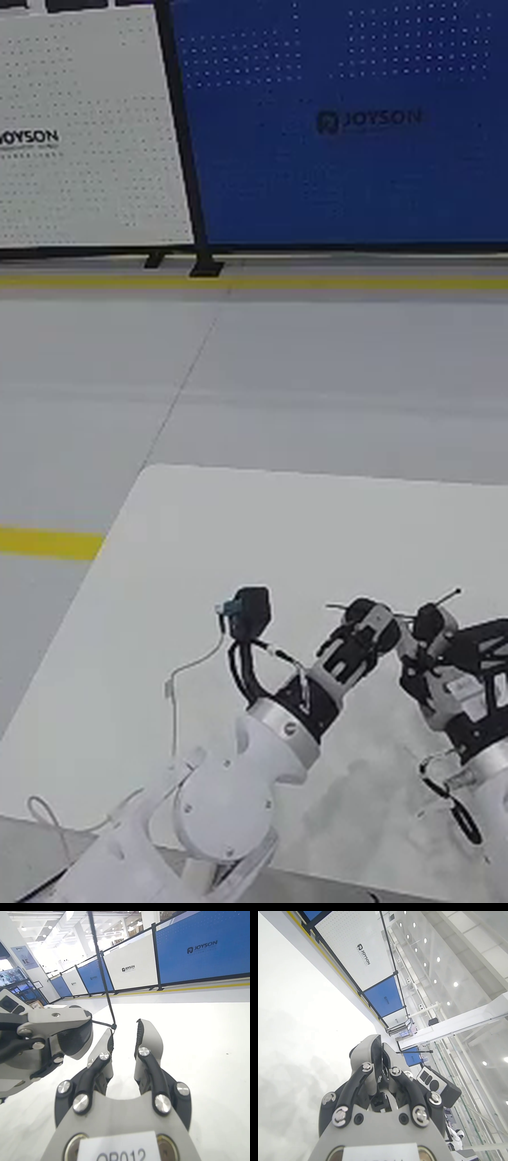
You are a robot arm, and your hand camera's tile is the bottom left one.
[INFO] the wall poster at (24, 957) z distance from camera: 3.67 meters
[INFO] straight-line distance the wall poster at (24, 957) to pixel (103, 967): 3.38 meters
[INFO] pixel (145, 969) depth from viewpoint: 2.22 meters
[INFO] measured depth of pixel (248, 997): 1.21 meters
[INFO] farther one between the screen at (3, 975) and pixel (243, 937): the screen at (3, 975)
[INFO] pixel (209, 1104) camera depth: 0.16 meters
